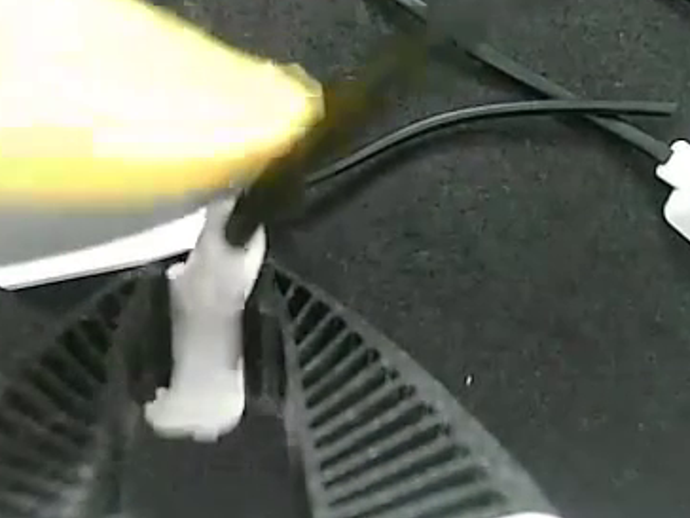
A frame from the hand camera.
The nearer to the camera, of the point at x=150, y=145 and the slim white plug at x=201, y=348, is the point at x=150, y=145.
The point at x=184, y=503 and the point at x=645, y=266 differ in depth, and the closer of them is the point at x=184, y=503.
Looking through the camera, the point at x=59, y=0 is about 74 mm away.
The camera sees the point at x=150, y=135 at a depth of 77 mm.
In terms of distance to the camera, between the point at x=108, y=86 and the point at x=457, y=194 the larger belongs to the point at x=457, y=194.
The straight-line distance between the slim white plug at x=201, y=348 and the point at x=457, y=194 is 119 mm.
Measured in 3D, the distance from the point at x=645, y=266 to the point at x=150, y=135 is 192 mm.
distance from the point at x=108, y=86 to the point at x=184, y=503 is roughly 145 mm
